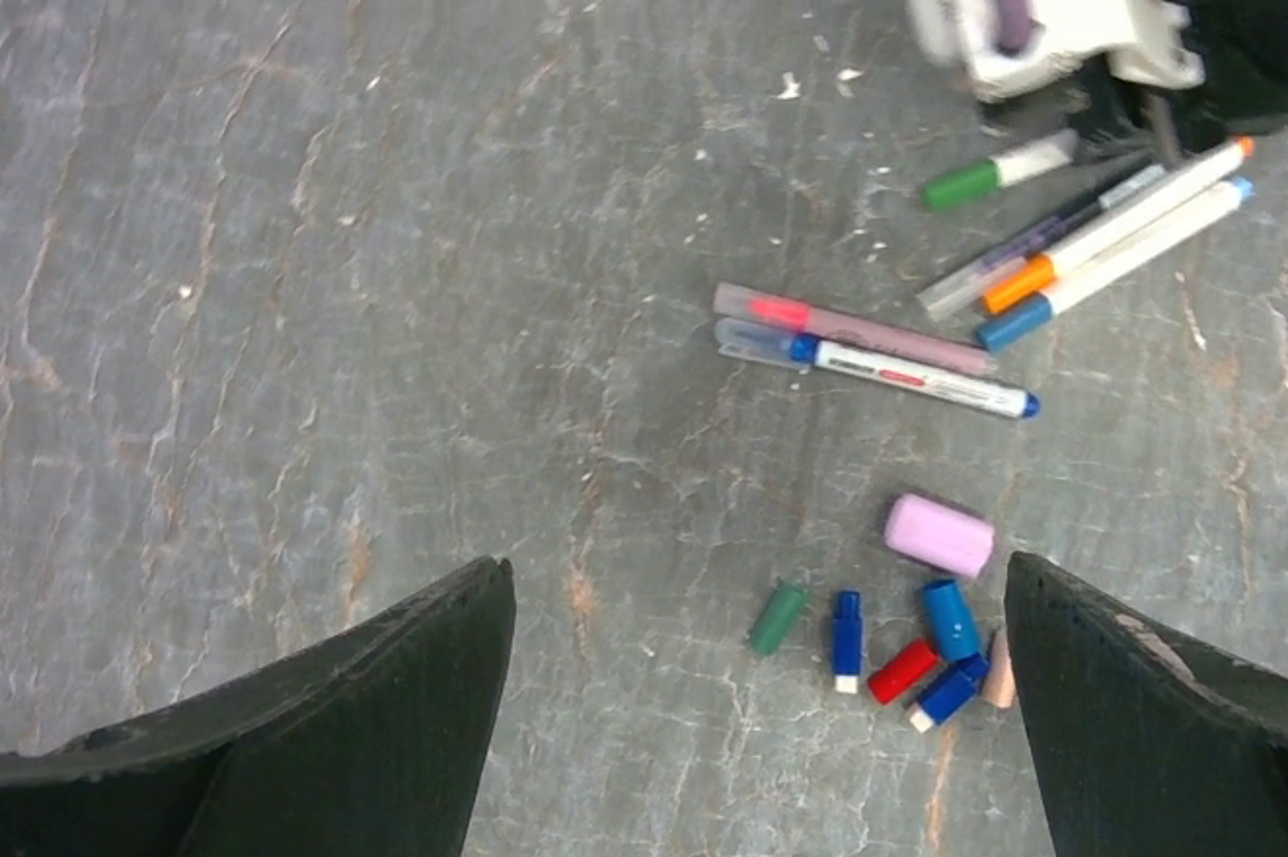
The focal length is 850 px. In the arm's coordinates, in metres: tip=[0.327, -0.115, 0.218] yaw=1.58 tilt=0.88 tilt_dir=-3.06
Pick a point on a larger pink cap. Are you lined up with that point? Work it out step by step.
Larger pink cap: at (934, 534)
Going straight down, the gripper lands at: (805, 510)
Gap right in the image ≈ 0.052 m
Gap up in the image ≈ -0.008 m
Image right, in the arm's axes = (cos(yaw), sin(yaw)) = (cos(1.58), sin(1.58)) = (-0.009, 1.000)
Image up, in the arm's axes = (-sin(yaw), cos(yaw)) = (-1.000, -0.009)
Move = gap right × image right + gap up × image up = 0.052 × (-0.009, 1.000) + (-0.008) × (-1.000, -0.009) = (0.008, 0.052) m
Target = tip + move = (0.327, -0.115) + (0.008, 0.052) = (0.335, -0.063) m
Length of the move = √(0.008² + 0.052²) = 0.053 m
Lined up (within 0.02 m)? 0.053 ≥ 0.02, so no
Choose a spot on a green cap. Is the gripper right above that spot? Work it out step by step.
Green cap: at (786, 604)
Going straight down, the gripper lands at: (805, 510)
Gap right in the image ≈ -0.008 m
Gap up in the image ≈ -0.039 m
Image right, in the arm's axes = (cos(yaw), sin(yaw)) = (cos(1.58), sin(1.58)) = (-0.009, 1.000)
Image up, in the arm's axes = (-sin(yaw), cos(yaw)) = (-1.000, -0.009)
Move = gap right × image right + gap up × image up = -0.008 × (-0.009, 1.000) + (-0.039) × (-1.000, -0.009) = (0.039, -0.008) m
Target = tip + move = (0.327, -0.115) + (0.039, -0.008) = (0.366, -0.123) m
Length of the move = √(0.039² + (-0.008)²) = 0.040 m
Lined up (within 0.02 m)? 0.040 ≥ 0.02, so no
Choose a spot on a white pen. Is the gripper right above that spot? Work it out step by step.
White pen: at (751, 341)
Going straight down, the gripper lands at: (805, 510)
Gap right in the image ≈ -0.021 m
Gap up in the image ≈ 0.071 m
Image right, in the arm's axes = (cos(yaw), sin(yaw)) = (cos(1.58), sin(1.58)) = (-0.009, 1.000)
Image up, in the arm's axes = (-sin(yaw), cos(yaw)) = (-1.000, -0.009)
Move = gap right × image right + gap up × image up = -0.021 × (-0.009, 1.000) + 0.071 × (-1.000, -0.009) = (-0.071, -0.022) m
Target = tip + move = (0.327, -0.115) + (-0.071, -0.022) = (0.256, -0.137) m
Length of the move = √((-0.071)² + (-0.022)²) = 0.074 m
Lined up (within 0.02 m)? 0.074 ≥ 0.02, so no
